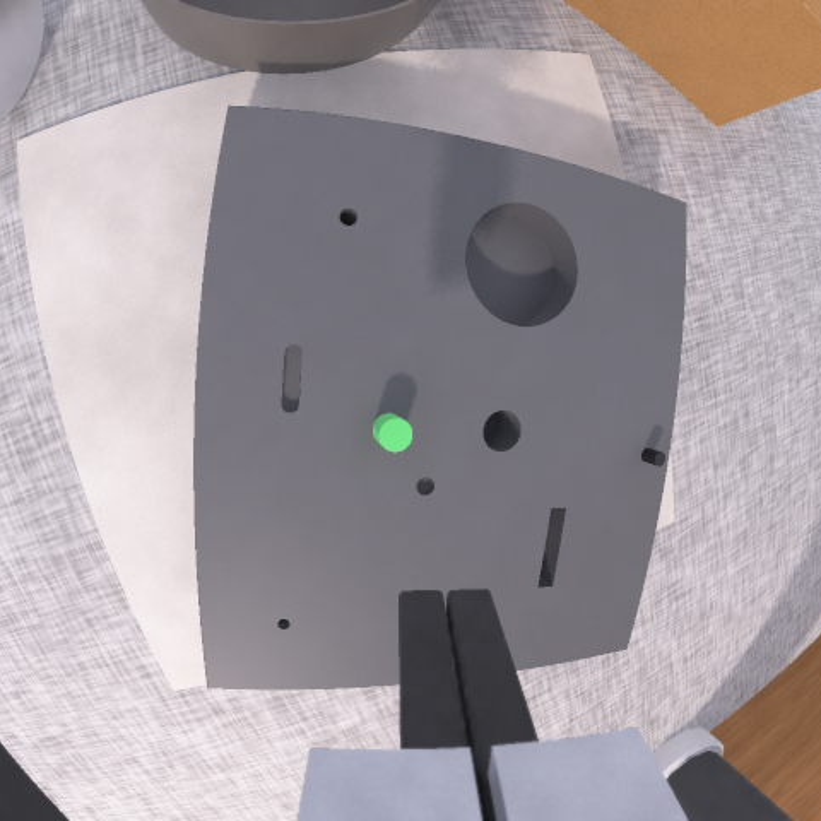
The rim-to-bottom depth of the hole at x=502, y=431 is 19mm.
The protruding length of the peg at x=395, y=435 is 11mm.
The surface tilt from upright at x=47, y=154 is 90 deg.
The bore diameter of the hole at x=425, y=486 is 7mm.
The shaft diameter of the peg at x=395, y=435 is 11mm.
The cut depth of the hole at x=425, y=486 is 4mm.
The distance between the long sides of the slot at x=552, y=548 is 7mm.
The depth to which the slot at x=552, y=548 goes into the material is 11mm.
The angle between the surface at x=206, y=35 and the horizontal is 88 deg.
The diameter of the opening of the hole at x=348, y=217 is 6mm.
